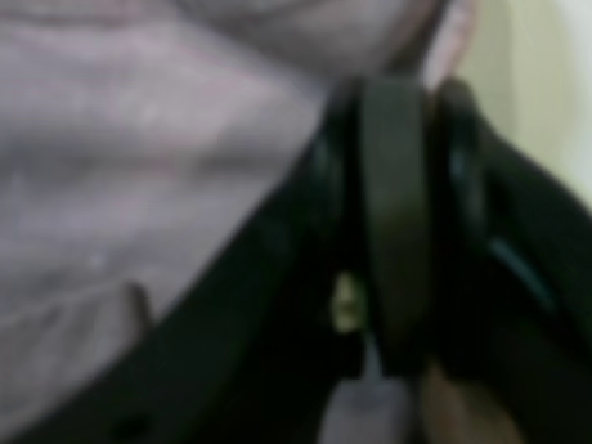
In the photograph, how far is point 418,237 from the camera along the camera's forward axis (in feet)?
0.301

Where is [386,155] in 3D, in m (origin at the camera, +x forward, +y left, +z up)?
(0.093, -0.012, 0.009)

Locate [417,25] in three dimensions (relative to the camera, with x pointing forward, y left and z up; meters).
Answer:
(0.111, -0.020, 0.032)

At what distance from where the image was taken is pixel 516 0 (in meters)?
0.111

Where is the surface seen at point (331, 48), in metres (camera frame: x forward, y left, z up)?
(0.116, -0.006, 0.029)

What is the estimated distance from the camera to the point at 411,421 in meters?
0.104

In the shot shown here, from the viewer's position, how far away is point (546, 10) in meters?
0.109

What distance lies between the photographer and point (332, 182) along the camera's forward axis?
0.094 meters

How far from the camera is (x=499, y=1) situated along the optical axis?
0.110 m

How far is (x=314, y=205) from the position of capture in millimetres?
91

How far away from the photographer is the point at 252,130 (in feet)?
0.400

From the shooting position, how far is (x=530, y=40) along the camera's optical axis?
11.0cm

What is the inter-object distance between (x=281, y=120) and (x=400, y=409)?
51 millimetres
